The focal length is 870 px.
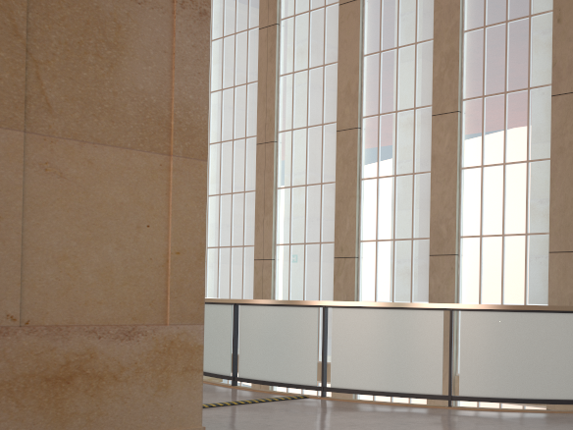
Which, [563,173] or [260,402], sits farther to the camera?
[563,173]

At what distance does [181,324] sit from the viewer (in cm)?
1070

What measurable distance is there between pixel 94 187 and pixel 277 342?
7.20 meters

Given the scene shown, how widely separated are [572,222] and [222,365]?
8207 millimetres

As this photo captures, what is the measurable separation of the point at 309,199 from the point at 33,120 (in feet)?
51.9

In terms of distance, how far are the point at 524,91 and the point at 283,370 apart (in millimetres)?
8960

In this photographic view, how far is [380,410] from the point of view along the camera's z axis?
547 inches

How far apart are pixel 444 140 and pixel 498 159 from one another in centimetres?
158

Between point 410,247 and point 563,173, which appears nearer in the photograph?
point 563,173

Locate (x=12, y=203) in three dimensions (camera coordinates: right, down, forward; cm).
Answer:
(-288, -11, 930)

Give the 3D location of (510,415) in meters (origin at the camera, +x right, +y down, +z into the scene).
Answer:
(3.58, 3.19, 13.52)

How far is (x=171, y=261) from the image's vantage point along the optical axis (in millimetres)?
10658

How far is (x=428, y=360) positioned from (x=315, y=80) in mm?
12442

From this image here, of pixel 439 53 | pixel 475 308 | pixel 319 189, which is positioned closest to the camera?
pixel 475 308

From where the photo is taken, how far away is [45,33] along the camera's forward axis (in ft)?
31.9

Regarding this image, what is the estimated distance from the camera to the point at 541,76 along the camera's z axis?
19916mm

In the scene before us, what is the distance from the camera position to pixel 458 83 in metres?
21.4

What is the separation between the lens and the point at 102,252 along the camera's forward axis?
32.9ft

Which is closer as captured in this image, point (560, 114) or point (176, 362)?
point (176, 362)

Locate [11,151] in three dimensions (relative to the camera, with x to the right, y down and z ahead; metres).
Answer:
(-2.89, -0.65, 9.33)

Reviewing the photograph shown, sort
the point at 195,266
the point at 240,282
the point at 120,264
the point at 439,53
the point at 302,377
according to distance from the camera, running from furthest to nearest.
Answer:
the point at 240,282
the point at 439,53
the point at 302,377
the point at 195,266
the point at 120,264

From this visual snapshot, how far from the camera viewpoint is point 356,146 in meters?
23.7

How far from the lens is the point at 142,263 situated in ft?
34.1
